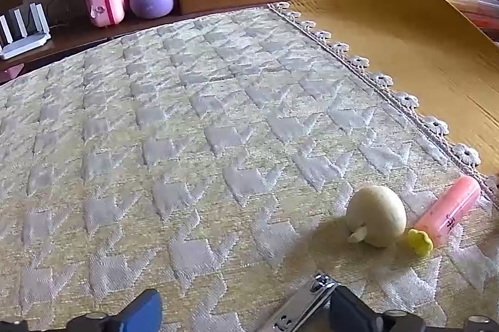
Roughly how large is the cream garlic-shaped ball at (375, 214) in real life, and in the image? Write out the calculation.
Physical size ≈ 2.9 cm
Opposite edges: (375, 185), (375, 246)
Apparent size = 246 - 185 = 61 px
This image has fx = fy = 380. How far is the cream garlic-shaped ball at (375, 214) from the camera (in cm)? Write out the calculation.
Depth = focal length * physical size / apparent size = 380 * 2.9 / 61 = 18.1 cm
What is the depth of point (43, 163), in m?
0.24
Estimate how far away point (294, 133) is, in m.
0.25
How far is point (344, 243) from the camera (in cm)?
18.4
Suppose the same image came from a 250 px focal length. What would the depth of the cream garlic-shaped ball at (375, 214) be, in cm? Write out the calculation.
Depth = focal length * physical size / apparent size = 250 * 2.9 / 61 = 11.9 cm
